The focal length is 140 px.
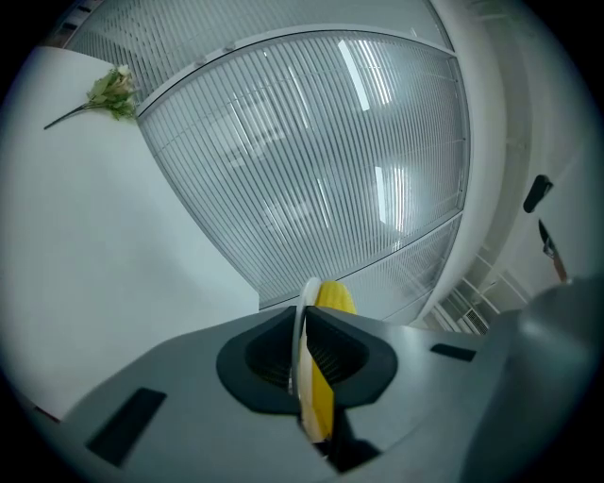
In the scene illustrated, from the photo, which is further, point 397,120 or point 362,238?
point 362,238

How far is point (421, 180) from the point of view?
1.963ft

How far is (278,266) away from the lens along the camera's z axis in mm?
707

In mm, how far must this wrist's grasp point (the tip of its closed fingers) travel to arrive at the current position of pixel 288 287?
738

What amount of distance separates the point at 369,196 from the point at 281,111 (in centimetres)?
48.8

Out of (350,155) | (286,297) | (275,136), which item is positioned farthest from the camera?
(286,297)

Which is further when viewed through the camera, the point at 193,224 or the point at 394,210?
the point at 394,210

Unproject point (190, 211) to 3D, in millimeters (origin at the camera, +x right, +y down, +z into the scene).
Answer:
(-443, -109, 471)

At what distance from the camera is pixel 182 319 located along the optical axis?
10.81 inches

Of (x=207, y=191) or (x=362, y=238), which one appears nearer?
(x=207, y=191)

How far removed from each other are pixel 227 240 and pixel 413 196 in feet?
3.137

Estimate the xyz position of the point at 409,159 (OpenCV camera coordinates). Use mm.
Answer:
(501, -377, 529)

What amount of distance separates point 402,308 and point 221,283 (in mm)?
1993

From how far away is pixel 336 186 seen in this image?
545 millimetres

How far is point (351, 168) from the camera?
51.6 centimetres

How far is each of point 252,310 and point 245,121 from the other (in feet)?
2.524

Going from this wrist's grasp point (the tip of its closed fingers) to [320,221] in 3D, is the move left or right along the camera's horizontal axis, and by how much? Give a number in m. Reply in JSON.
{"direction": "right", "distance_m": 0.069}

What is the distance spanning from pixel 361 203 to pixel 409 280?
1022 mm

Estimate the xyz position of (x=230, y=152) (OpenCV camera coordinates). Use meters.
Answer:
(-0.243, -0.294, 0.406)

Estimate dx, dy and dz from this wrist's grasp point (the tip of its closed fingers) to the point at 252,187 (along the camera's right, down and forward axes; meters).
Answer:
(-0.191, -0.244, 0.376)

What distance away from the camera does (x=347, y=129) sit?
0.433 m

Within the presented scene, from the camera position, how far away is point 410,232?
0.775 metres

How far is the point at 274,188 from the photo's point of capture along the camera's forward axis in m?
0.505

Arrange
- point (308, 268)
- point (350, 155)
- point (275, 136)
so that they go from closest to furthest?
point (275, 136)
point (350, 155)
point (308, 268)

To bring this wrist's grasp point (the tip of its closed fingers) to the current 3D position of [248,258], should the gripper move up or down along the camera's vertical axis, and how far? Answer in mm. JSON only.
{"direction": "down", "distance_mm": 39}

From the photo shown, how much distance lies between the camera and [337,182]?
0.538 m

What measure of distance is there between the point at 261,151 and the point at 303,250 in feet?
1.500
